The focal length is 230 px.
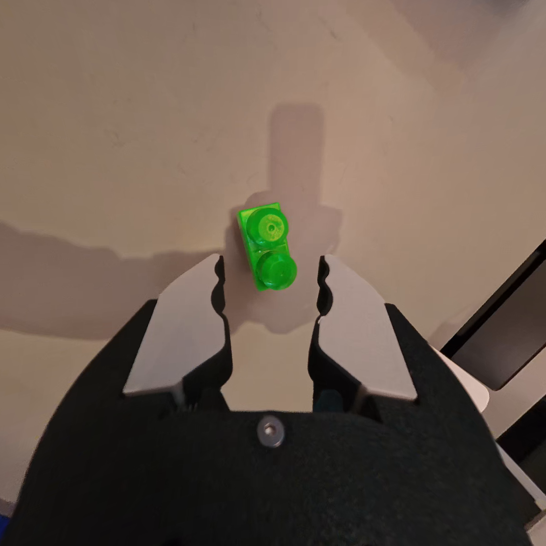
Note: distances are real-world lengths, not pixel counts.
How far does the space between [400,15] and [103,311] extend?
0.393m

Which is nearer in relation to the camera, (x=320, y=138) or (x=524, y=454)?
(x=320, y=138)

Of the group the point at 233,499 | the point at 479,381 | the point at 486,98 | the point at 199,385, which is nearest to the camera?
the point at 233,499

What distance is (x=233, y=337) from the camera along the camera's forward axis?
0.856 ft

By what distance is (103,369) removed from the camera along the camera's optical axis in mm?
65

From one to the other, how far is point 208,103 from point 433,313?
0.323 metres

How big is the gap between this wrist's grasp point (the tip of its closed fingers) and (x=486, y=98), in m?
0.266

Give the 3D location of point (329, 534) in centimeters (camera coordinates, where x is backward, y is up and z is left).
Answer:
(-3.7, -4.2, -0.9)

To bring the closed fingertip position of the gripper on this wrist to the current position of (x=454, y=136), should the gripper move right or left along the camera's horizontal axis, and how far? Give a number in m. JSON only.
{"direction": "right", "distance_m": 0.177}

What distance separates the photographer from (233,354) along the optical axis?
0.873 feet

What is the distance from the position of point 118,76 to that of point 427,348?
0.288m

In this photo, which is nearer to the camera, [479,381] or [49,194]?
[49,194]

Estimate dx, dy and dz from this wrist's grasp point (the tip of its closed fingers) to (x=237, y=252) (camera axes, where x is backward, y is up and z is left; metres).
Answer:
(-0.094, 0.012, 0.037)

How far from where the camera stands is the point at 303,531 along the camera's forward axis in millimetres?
37

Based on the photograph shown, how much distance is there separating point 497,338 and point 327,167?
0.976 ft

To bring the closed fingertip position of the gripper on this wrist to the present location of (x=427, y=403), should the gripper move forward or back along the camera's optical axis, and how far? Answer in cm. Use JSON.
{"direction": "back", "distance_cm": 8.5}

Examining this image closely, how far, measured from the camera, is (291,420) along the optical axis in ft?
0.168

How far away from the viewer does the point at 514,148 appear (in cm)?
23.0

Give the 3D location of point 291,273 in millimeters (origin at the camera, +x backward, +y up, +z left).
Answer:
(-163, 0, -13)

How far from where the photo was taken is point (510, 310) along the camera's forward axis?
276 millimetres

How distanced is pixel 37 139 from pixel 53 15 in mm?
95

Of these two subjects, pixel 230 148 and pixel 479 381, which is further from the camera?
pixel 479 381

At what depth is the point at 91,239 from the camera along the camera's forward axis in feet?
0.736

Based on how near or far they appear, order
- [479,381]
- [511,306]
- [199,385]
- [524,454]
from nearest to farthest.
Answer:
[199,385], [511,306], [479,381], [524,454]

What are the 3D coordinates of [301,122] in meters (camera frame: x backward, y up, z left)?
(-0.212, 0.139, -0.026)

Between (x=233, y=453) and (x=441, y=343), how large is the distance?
0.323 m

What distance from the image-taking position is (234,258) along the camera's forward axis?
0.239 m
